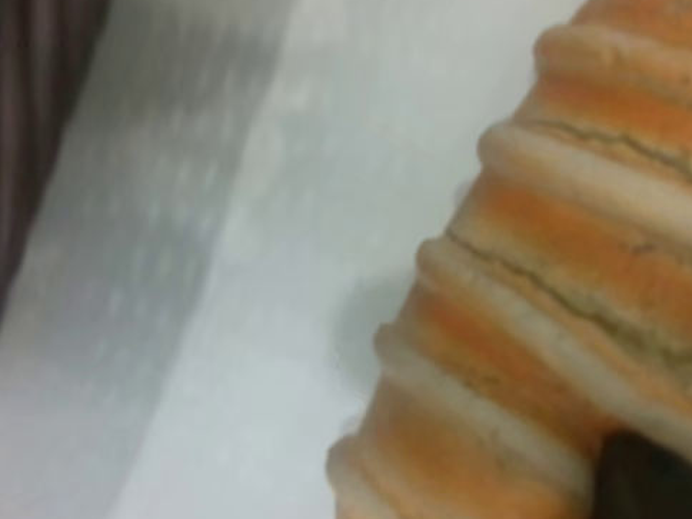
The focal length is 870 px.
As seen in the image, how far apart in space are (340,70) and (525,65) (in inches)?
1.62

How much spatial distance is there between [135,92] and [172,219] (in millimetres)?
29

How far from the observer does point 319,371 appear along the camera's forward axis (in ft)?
0.62

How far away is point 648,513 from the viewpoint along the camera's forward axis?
0.335 feet

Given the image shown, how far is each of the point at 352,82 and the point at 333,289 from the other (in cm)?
4.6

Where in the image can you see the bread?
(599,292)

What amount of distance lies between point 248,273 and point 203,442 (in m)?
0.04

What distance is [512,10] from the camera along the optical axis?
197 mm

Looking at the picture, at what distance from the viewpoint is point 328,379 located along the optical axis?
188 mm

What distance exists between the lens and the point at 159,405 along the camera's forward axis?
187mm

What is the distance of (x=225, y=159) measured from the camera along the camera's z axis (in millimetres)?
192

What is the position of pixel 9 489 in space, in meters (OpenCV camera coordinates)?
(-0.071, 0.049, 0.184)

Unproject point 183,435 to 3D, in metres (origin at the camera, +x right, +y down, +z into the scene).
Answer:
(-0.035, 0.038, 0.186)

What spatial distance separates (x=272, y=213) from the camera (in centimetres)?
19.1

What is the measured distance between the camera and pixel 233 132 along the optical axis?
192 millimetres
